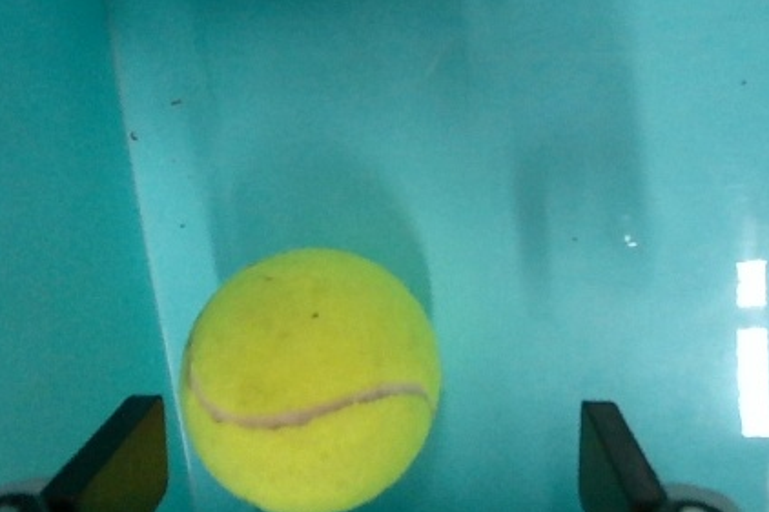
Is the tennis ball seen at (308, 361) at a distance of less than 1 cm from the tips of the gripper fingers? No
